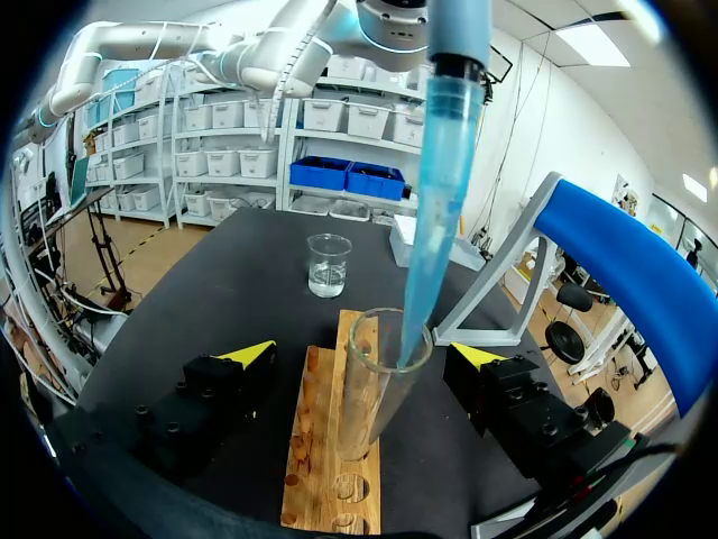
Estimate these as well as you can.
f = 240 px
Please determine how far apart the surface at column 283, row 147 and the surface at column 383, row 213 are. Measure in metres.

1.11

Is the surface at column 283, row 147 at a shallower depth than the surface at column 272, row 448? Answer yes or no.

no

What is the Euclidean distance between the surface at column 346, row 304 and the surface at column 457, row 411 in metres?

0.23

Could you estimate how far the surface at column 346, row 304 is from the camera in metres?

0.37

the depth at the surface at column 383, row 213 in metres?

2.22

is the surface at column 366, row 119 nearer to camera compared to the surface at column 457, row 411
Answer yes or no.

no

From this vantage point, how far off is the surface at column 332, row 80 in metres?

1.27

If you measured straight from the surface at column 332, row 80 to the surface at column 272, row 448 with a ruler, what would you get in metres?

1.81

